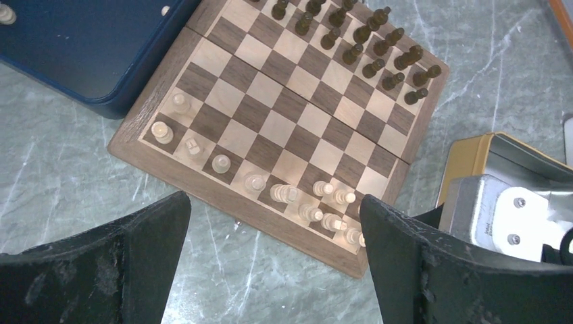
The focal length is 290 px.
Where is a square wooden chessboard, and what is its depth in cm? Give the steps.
Location: (285, 111)
Endpoints: (172, 47), (408, 166)
Span in pixels = sqrt((408 - 172)^2 + (166 - 47)^2) = 264 px
True span ≈ 28.6 cm
Depth = focal length * true span / span in pixels = 290 * 28.6 / 264 = 31.4 cm
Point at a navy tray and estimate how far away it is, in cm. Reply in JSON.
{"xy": [88, 45], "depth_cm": 28.5}
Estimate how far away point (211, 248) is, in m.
0.302
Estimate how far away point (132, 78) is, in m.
0.250
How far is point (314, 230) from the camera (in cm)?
30.6
